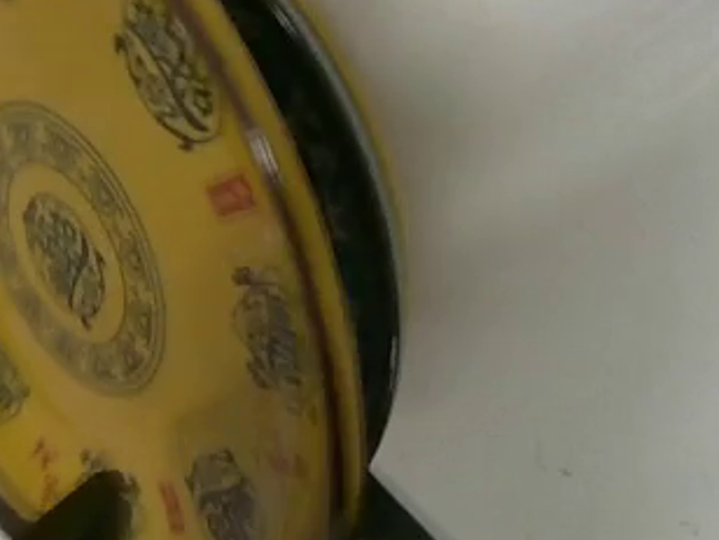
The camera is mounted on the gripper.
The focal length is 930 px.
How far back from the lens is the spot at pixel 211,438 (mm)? about 159 millimetres
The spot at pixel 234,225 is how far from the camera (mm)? about 140 millimetres
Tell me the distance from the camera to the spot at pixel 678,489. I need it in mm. about 173 millimetres
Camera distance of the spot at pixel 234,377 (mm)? about 150 millimetres
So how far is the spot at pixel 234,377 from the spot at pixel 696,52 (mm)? about 85 millimetres
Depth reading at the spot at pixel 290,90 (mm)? about 129 millimetres
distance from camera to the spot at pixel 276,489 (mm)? about 148 millimetres
